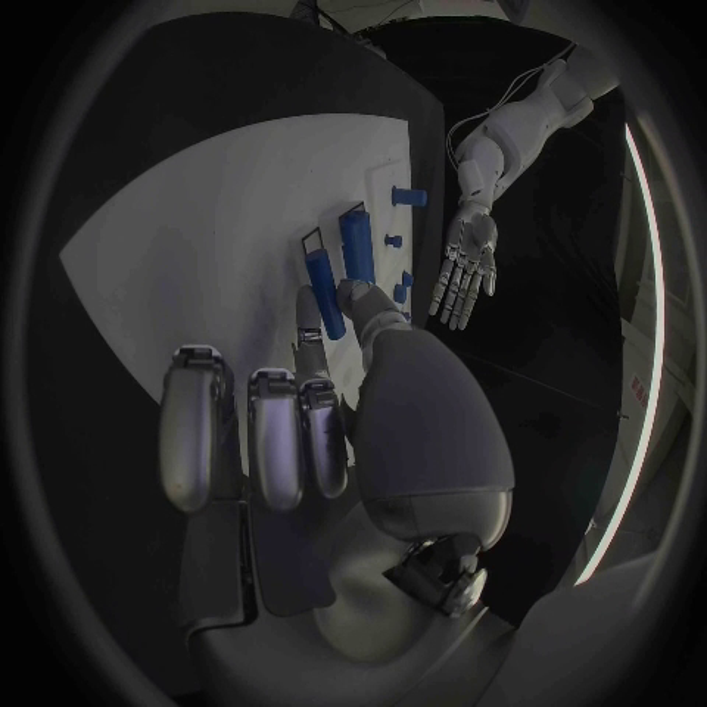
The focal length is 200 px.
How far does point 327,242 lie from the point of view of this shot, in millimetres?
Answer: 148 millimeters
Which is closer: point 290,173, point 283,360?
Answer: Point 290,173
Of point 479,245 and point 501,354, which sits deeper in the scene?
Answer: Point 501,354
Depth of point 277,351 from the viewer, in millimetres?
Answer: 150 millimeters
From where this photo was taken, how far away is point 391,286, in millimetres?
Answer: 300 millimeters
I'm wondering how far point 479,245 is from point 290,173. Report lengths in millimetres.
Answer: 326 millimeters
